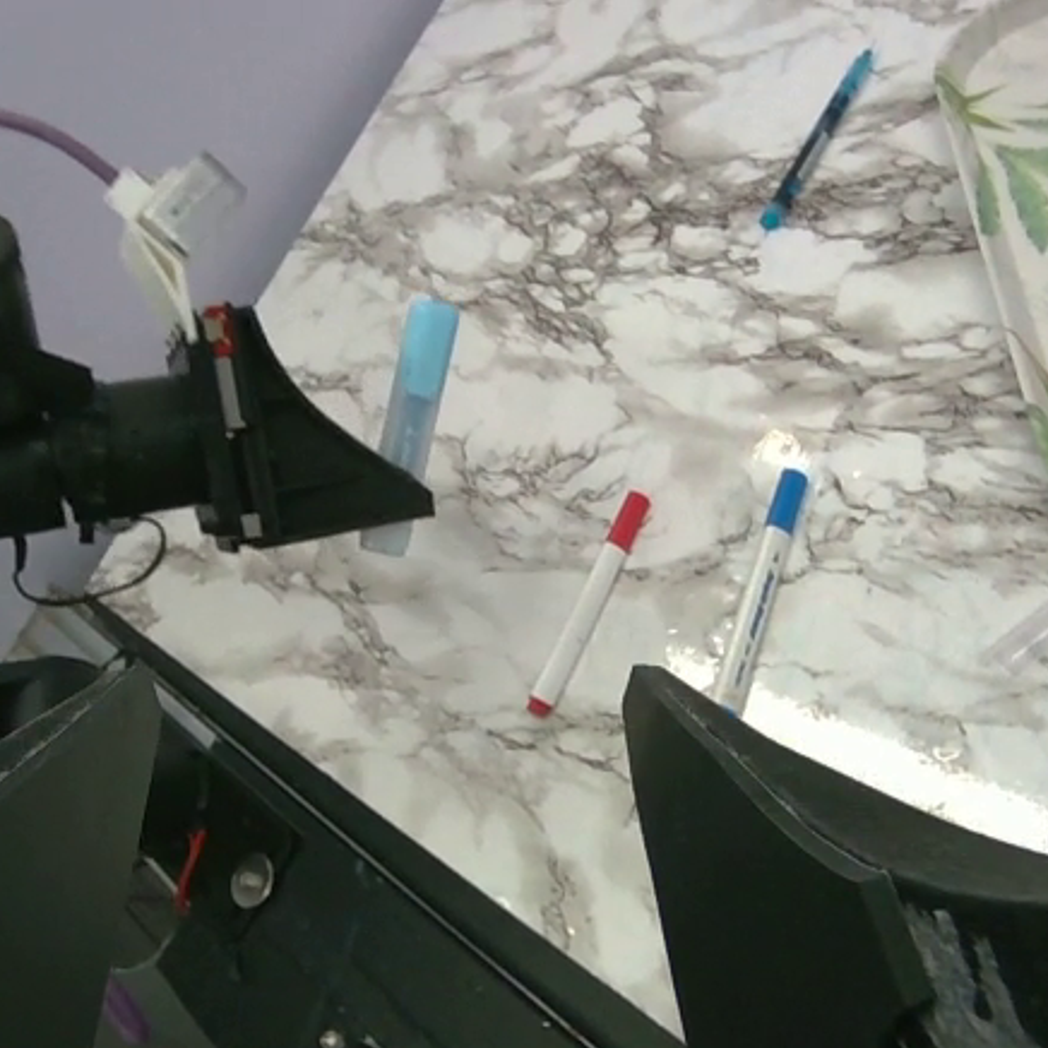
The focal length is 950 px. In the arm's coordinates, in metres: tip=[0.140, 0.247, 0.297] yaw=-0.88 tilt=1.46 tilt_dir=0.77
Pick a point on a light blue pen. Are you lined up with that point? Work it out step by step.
Light blue pen: pixel (429, 323)
Spot straight below the gripper: (852, 954)
Gap right in the picture: about -0.086 m
Gap up in the picture: about 0.258 m
Picture right, in the arm's axes = (cos(yaw), sin(yaw)) = (cos(-0.88), sin(-0.88)) = (0.637, -0.771)
Picture up, in the arm's axes = (-sin(yaw), cos(yaw)) = (0.771, 0.637)
Move = gap right * picture right + gap up * picture up = -0.086 * (0.637, -0.771) + 0.258 * (0.771, 0.637) = (0.144, 0.231) m
Target = tip + move = (0.140, 0.247) + (0.144, 0.231) = (0.284, 0.478) m
Distance to move = sqrt(0.144^2 + 0.231^2) = 0.272 m
Lined up (within 0.02 m)? 0.272 >= 0.02, so no
